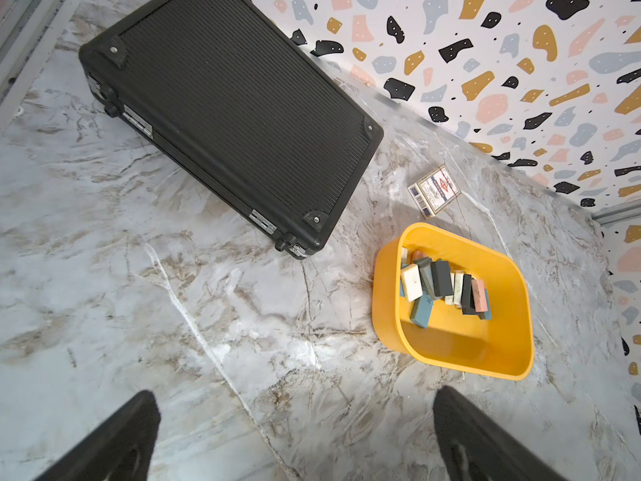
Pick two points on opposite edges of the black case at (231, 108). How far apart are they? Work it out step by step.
Actual size ≈ 20.4 cm
Opposite edges: (184, 168), (288, 39)
Size in pixels = √((288 − 184)² + (168 − 39)²) = 166 px
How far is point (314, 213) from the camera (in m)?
0.304
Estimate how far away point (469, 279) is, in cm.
40.7
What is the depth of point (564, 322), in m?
0.540
